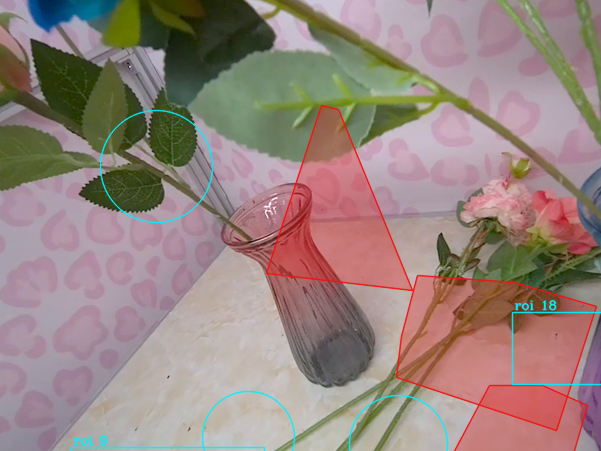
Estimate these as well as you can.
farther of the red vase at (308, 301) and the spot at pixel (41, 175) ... The red vase at (308, 301)
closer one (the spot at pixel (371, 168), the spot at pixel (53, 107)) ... The spot at pixel (53, 107)
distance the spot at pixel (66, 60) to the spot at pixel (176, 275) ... 0.688 m
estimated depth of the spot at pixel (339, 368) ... 0.448 m
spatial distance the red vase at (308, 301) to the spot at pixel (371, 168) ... 0.353 m
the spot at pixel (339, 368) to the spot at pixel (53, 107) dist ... 0.350 m
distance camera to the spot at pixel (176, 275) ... 0.884 m
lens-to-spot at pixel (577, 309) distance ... 0.409 m
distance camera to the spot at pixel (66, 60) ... 0.237 m
